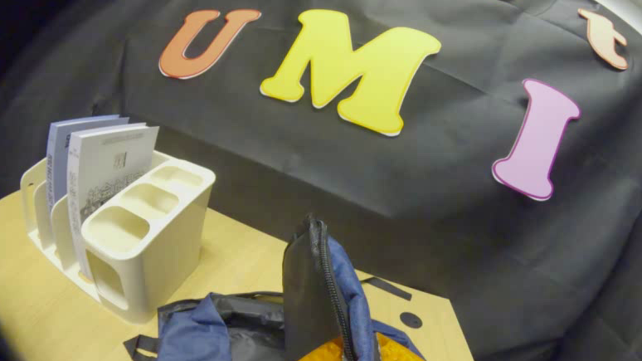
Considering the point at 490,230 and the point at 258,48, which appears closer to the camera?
the point at 490,230

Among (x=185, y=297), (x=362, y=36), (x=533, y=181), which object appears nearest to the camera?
(x=185, y=297)

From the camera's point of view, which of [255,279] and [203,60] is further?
[203,60]

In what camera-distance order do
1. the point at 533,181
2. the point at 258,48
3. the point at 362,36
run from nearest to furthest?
the point at 533,181 < the point at 362,36 < the point at 258,48

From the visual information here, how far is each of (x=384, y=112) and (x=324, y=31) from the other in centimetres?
29.9

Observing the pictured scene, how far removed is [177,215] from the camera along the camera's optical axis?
0.33 m

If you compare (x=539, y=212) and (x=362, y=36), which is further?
(x=362, y=36)

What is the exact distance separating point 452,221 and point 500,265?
18.5 centimetres

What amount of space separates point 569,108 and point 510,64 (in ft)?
0.59

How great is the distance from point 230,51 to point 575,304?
4.016ft

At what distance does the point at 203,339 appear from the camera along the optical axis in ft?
0.87

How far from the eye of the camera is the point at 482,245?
0.53m

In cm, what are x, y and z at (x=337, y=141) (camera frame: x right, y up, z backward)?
(3.4, 9.9, -59.5)

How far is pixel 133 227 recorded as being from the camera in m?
0.32

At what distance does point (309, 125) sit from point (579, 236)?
719 millimetres

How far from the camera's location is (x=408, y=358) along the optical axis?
0.09 m

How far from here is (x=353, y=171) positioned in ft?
1.92

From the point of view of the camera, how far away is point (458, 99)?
20.36 inches

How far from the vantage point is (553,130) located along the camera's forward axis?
0.44 metres

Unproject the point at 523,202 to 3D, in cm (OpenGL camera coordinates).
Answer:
(43.9, -2.9, -47.9)

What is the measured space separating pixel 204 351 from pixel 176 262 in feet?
0.55

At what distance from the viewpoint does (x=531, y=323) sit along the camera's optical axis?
1.526 ft

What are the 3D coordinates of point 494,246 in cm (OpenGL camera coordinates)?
(39.7, -15.5, -51.6)
